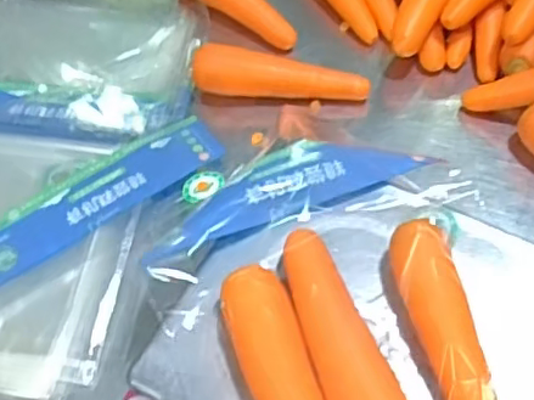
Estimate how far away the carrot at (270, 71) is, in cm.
72.0
